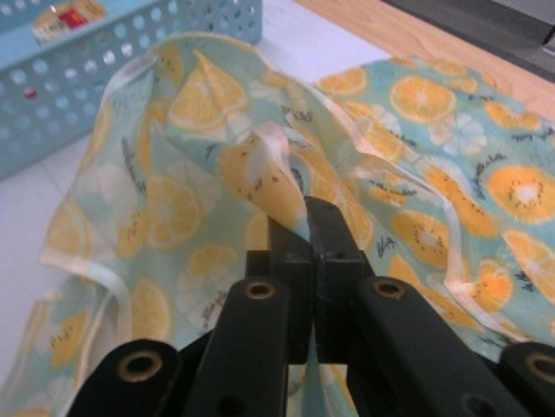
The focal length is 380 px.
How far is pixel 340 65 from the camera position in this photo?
350 millimetres

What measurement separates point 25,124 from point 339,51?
274 millimetres

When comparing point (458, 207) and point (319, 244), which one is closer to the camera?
point (319, 244)

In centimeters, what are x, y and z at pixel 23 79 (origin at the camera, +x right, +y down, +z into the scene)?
(-16.5, -8.4, 23.9)

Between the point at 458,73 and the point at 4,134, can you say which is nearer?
the point at 4,134

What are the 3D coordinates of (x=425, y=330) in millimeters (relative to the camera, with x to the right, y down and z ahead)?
(24, 20, 61)

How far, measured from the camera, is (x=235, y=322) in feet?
0.21

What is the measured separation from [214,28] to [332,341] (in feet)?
1.00

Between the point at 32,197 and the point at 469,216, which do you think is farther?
the point at 32,197

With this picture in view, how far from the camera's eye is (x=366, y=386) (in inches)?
2.79

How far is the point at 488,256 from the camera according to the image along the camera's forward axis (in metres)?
0.24

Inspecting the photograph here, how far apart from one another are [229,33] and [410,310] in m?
0.33

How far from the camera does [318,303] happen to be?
0.264 feet

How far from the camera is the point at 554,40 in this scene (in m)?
1.40

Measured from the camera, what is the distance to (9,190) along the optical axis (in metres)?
0.28

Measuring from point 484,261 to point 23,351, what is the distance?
281 mm

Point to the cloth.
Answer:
(273,164)

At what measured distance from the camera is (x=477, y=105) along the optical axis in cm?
30.3
